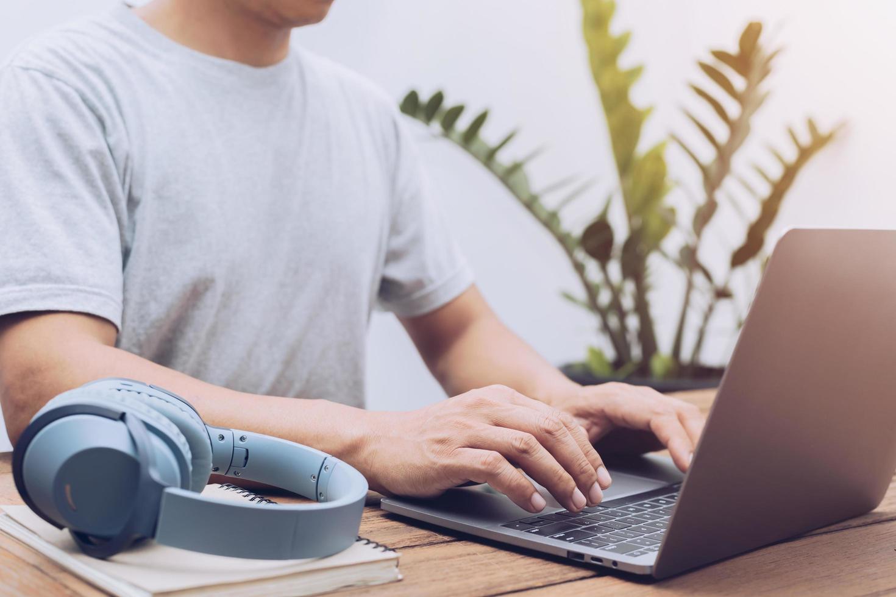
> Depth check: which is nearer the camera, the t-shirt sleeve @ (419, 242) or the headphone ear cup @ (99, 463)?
headphone ear cup
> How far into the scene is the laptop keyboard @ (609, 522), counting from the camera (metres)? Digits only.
0.709
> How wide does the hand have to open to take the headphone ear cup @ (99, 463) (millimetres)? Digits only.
84
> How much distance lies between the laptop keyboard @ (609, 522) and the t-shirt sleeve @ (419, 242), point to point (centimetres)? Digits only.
49.0
